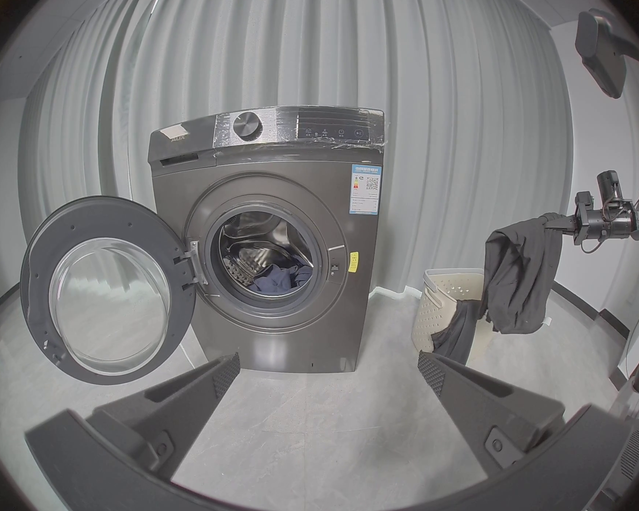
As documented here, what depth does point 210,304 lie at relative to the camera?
0.54m

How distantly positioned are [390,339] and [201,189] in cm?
94.3

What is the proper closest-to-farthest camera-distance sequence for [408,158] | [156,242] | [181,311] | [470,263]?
[156,242], [181,311], [408,158], [470,263]

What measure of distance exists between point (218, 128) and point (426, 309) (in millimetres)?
886

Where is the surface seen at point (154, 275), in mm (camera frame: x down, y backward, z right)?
(45, -369, -398)

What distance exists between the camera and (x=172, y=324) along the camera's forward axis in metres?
0.42

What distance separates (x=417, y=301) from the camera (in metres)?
1.11

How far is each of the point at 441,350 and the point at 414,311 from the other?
0.50m

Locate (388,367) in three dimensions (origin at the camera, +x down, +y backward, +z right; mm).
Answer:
(461, -682, 285)

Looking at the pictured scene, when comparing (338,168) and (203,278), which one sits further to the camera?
(203,278)

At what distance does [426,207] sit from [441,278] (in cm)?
48.5

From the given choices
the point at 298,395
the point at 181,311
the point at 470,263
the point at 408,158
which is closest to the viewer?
the point at 181,311

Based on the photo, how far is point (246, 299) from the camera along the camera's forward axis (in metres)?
0.56

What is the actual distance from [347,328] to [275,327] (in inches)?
8.90

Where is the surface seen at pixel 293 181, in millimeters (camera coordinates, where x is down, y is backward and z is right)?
(-164, -403, -57)

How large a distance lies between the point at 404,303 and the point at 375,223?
0.85m

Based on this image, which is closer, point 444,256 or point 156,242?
point 156,242

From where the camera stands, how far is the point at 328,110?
1.135ft

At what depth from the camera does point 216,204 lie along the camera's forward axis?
1.417 feet

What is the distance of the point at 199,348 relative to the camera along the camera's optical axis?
0.72 m

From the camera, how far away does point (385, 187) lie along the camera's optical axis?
3.143 ft

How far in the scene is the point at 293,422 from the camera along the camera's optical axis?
481 mm

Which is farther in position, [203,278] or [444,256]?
[444,256]
